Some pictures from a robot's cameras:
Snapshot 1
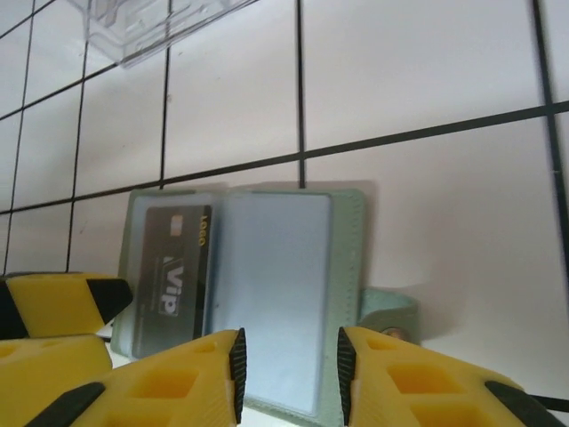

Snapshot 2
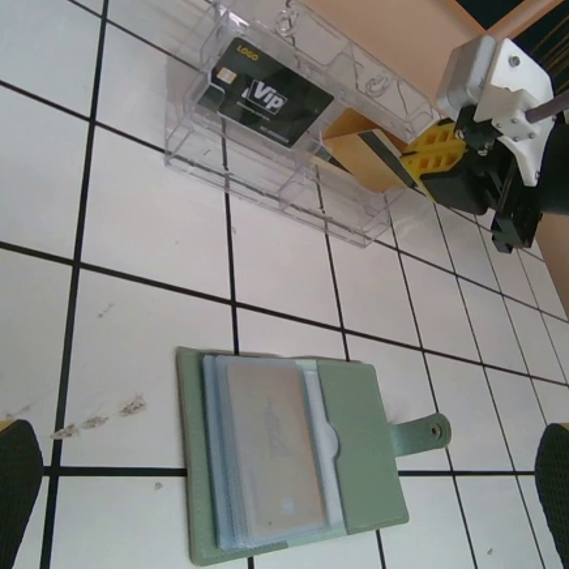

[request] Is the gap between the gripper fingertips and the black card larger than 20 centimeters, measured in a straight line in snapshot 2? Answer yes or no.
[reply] yes
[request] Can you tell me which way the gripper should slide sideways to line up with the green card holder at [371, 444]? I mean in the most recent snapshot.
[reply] right
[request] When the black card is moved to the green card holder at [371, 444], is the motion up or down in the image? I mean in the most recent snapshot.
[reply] down
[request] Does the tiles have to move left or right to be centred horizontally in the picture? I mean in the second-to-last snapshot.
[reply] left
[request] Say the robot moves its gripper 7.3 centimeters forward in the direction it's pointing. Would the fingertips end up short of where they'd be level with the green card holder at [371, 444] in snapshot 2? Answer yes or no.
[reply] yes
